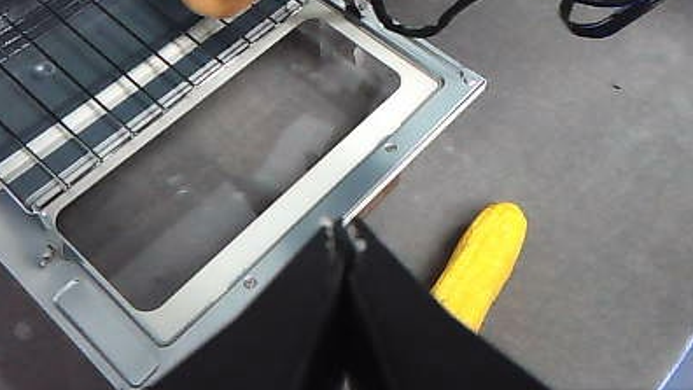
How far does the camera sit from the yellow corn cob at pixel 480,266, in cm? Answer in JSON.

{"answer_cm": 45.9}

What side-to-side motion aligns the claw with the yellow corn cob at pixel 480,266, in cm? Answer in JSON. Positive means right.

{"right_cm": 7.8}

